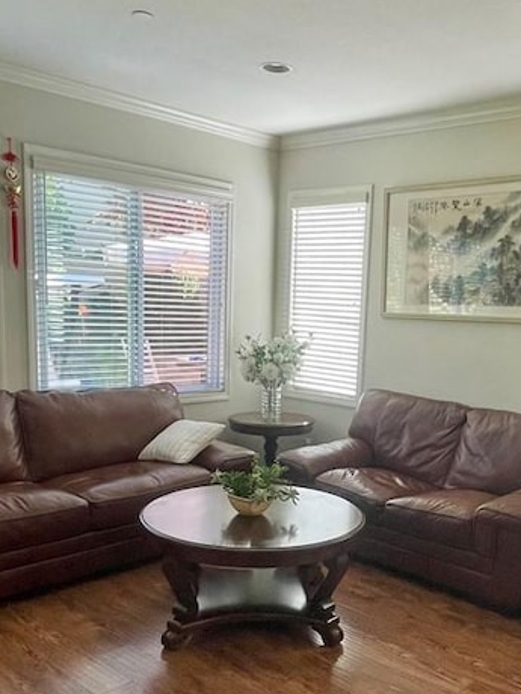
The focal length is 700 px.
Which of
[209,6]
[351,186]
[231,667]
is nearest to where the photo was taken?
[231,667]

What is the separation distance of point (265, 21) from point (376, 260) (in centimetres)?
207

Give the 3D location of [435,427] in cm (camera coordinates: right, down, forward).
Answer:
(113, 52, 440)

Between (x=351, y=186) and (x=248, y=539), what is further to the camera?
(x=351, y=186)

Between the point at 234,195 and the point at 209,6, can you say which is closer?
the point at 209,6

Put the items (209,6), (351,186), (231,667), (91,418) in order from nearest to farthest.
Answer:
(231,667)
(209,6)
(91,418)
(351,186)

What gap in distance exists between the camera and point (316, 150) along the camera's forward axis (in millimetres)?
5547

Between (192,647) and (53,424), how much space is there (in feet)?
5.85

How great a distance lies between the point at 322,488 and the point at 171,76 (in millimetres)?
2531

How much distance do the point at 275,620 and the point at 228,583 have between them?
0.40 metres

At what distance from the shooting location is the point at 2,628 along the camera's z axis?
124 inches

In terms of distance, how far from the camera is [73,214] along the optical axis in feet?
15.3

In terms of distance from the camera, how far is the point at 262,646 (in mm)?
2964

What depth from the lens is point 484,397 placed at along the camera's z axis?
4.46 metres

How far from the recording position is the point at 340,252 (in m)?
5.38

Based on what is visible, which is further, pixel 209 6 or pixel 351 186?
pixel 351 186

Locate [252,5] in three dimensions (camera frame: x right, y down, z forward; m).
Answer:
(-0.02, -1.42, 3.21)

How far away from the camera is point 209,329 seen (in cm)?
546

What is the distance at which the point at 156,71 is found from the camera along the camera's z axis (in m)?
4.26

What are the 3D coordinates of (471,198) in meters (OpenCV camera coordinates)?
(1.36, -0.93, 4.53)

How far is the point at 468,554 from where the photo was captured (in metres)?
3.40

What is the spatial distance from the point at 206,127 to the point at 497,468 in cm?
316

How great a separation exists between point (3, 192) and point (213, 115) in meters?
1.59
